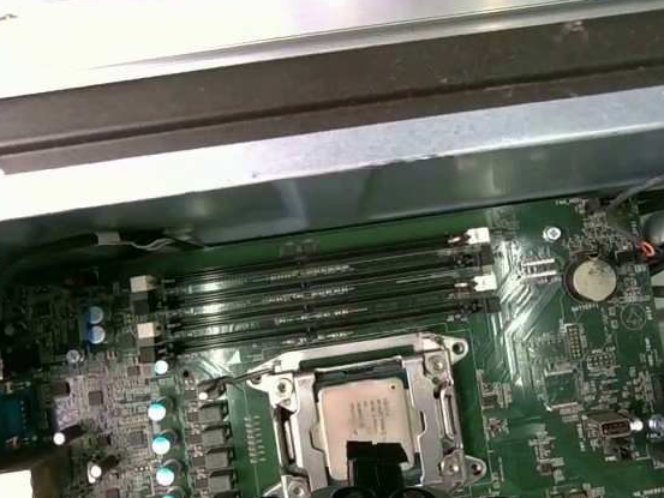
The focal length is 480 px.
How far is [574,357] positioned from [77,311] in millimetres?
233

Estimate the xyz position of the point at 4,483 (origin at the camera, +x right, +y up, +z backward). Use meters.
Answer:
(-0.130, -0.093, -0.186)

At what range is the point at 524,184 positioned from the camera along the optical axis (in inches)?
6.98

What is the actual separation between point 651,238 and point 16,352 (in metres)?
0.306

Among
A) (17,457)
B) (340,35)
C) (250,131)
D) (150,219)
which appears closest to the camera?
(250,131)

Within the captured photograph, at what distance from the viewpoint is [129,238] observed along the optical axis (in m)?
0.189

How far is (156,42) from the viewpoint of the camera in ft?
0.827

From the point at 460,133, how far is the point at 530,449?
0.632 feet

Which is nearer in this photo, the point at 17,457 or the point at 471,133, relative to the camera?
the point at 471,133

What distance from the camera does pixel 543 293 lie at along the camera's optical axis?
0.220 meters

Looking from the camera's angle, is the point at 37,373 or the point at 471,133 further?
the point at 37,373

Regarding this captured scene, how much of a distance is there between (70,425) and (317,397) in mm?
115

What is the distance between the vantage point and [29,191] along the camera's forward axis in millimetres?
74

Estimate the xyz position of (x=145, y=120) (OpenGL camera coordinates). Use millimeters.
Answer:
(-28, 20, -73)

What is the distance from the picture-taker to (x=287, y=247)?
22.1 cm

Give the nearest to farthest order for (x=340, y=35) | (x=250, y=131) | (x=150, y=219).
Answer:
(x=250, y=131) < (x=150, y=219) < (x=340, y=35)

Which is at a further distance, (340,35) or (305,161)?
(340,35)

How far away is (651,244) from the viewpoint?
0.778 ft

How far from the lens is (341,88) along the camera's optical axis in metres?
0.073

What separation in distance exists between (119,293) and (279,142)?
0.580 ft

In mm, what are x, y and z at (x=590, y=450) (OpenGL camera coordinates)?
(120, -94, -215)

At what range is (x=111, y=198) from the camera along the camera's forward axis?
7.4 centimetres

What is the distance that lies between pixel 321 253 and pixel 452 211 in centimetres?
6.2
